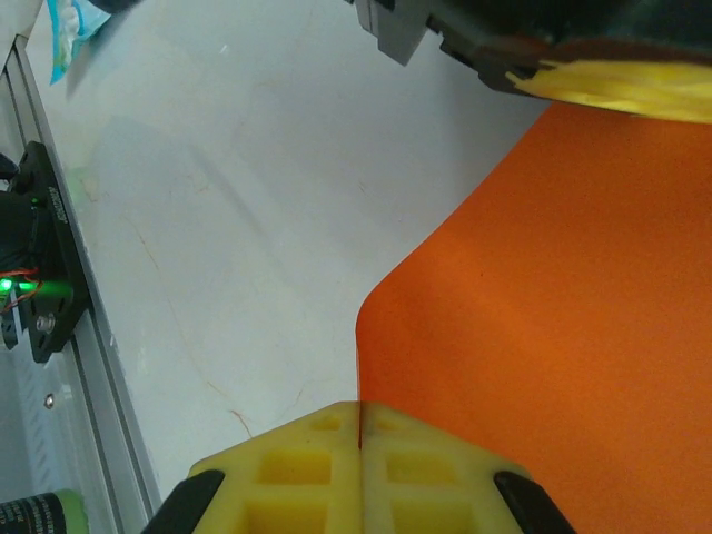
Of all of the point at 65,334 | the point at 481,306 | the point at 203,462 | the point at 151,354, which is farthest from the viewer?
the point at 65,334

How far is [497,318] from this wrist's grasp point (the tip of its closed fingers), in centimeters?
5.0

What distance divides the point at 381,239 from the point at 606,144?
0.230ft

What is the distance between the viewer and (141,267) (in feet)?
0.809

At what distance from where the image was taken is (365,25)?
0.301ft

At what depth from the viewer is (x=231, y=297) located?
192 millimetres

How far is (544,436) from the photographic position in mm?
108

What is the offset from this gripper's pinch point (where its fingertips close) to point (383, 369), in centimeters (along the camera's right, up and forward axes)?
(0.8, 0.1, 4.6)

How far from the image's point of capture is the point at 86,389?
0.267 meters

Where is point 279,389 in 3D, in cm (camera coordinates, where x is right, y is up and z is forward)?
(-2.8, -4.7, 16.6)

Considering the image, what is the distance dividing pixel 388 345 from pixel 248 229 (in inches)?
3.46

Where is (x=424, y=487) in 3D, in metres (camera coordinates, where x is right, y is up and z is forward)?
(0.010, -0.031, 0.060)

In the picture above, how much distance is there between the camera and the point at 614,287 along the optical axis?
103 millimetres

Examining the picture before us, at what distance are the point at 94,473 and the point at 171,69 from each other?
23.8 cm

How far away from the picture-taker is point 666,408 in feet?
0.308

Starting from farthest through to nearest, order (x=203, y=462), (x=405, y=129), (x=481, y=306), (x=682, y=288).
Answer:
(x=405, y=129) → (x=481, y=306) → (x=682, y=288) → (x=203, y=462)

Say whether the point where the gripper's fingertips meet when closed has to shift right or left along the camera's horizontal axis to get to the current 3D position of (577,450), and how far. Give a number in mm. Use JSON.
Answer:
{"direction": "right", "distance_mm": 52}

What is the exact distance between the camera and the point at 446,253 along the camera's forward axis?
0.131 metres

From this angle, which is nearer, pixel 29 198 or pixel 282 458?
pixel 282 458

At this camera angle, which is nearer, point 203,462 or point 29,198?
point 203,462

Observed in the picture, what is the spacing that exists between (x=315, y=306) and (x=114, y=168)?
0.211m

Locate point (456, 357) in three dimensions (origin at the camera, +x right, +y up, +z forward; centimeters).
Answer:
(2.9, -2.6, 12.5)

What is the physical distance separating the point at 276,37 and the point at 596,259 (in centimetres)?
16.9

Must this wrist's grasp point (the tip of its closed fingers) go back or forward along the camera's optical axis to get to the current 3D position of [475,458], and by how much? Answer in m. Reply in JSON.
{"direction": "back", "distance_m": 0.026}

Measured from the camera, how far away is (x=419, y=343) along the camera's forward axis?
0.133 metres

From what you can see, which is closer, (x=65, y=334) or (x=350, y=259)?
(x=350, y=259)

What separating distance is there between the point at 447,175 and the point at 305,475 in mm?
96
